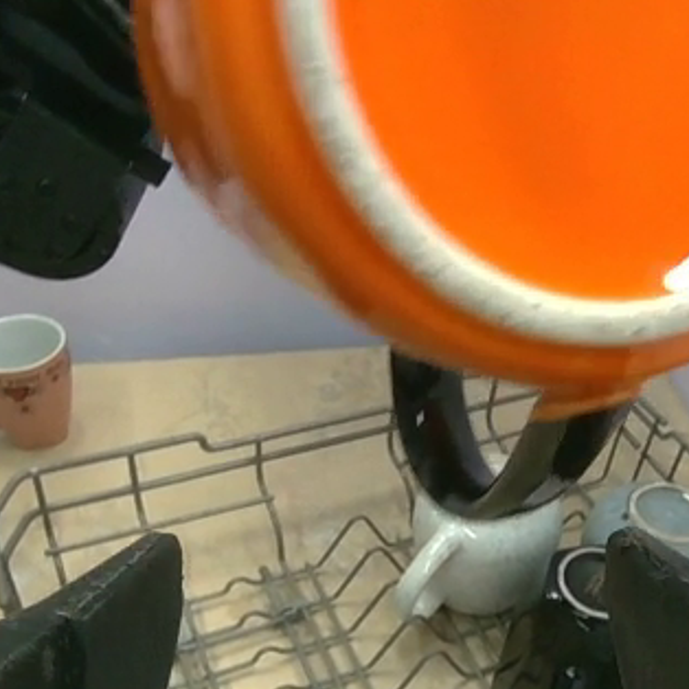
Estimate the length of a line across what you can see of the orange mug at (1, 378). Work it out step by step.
Actual span ≈ 8.2 cm
Opposite edges: (1, 319), (1, 428)
Span in pixels = 428 - 319 = 109 px
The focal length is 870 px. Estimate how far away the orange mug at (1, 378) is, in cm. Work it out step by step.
Depth = focal length × actual span / span in pixels = 870 × 8.2 / 109 = 65.4 cm
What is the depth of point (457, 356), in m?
0.09
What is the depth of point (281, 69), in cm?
7.1
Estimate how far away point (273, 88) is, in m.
0.07
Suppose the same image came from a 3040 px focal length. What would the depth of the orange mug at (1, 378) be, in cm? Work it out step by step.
Depth = focal length × actual span / span in pixels = 3040 × 8.2 / 109 = 228.7 cm
